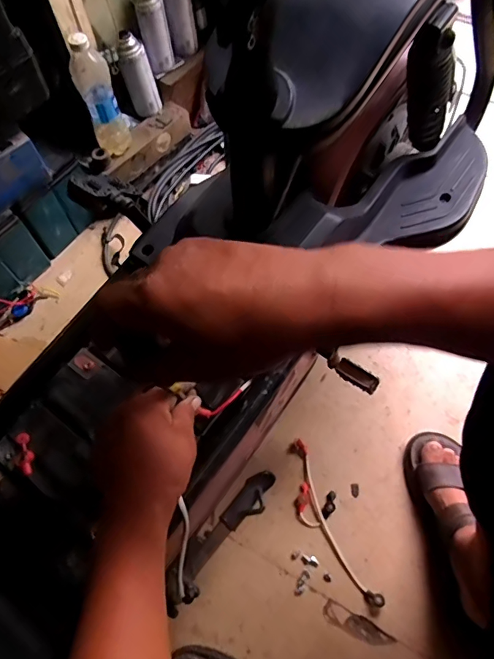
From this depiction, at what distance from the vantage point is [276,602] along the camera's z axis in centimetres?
70.4

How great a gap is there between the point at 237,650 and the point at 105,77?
0.98m

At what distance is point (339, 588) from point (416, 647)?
129mm

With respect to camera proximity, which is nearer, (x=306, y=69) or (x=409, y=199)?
(x=306, y=69)

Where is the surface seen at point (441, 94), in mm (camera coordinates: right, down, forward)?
(217, -261, 516)

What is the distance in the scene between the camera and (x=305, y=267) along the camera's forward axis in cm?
24.7

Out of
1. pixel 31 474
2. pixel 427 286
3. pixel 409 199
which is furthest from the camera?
pixel 409 199

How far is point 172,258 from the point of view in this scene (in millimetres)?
256

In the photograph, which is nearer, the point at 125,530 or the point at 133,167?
the point at 125,530

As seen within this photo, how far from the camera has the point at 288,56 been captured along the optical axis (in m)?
0.39

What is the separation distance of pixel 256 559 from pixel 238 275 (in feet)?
2.04

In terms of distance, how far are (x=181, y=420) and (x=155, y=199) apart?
2.436 feet

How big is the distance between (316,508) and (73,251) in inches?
28.89

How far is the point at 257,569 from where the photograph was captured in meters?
0.72

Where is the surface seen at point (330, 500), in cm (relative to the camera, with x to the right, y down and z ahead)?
(13.6, 28.0, 75.8)

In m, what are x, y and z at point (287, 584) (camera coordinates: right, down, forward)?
(0.063, 0.392, 0.713)

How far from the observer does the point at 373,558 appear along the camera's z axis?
0.73m

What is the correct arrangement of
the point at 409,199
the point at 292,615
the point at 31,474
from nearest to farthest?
the point at 31,474 → the point at 409,199 → the point at 292,615

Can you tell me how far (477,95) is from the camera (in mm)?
623

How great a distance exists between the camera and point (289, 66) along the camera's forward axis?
1.291 ft

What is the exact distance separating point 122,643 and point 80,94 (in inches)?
34.83

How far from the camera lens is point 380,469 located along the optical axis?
79.1cm

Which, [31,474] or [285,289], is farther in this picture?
[31,474]
